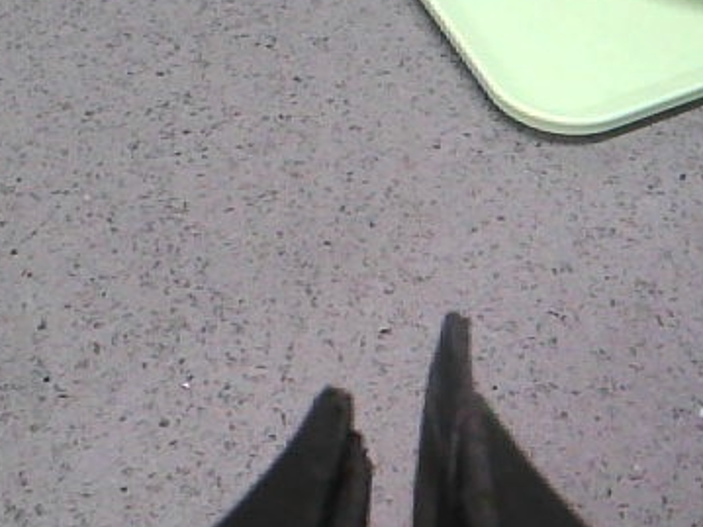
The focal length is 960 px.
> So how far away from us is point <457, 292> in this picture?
Its depth is about 31.3 centimetres.
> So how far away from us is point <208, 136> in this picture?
Its depth is about 35.6 centimetres.
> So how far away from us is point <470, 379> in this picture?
Its depth is about 12.2 centimetres.
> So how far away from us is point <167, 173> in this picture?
Its depth is about 34.7 centimetres.
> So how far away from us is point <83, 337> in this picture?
Its depth is about 30.9 centimetres.
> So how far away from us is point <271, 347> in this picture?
Its depth is about 30.4 centimetres.
